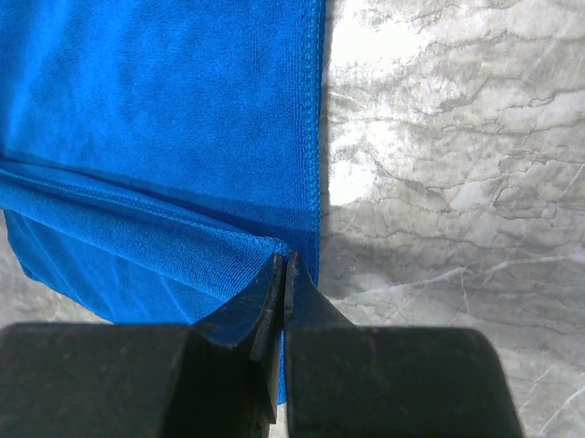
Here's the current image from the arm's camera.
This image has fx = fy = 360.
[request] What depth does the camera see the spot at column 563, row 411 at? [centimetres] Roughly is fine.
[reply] I'd say 13 centimetres.
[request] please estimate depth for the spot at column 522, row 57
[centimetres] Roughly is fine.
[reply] It's roughly 11 centimetres from the lens.
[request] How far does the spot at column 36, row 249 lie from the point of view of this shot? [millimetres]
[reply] Around 292 millimetres.
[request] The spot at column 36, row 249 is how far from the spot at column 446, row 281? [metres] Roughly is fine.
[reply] The distance is about 0.31 metres.
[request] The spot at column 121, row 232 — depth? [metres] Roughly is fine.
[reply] Approximately 0.21 metres.
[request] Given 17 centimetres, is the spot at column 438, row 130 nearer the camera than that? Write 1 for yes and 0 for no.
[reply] 1
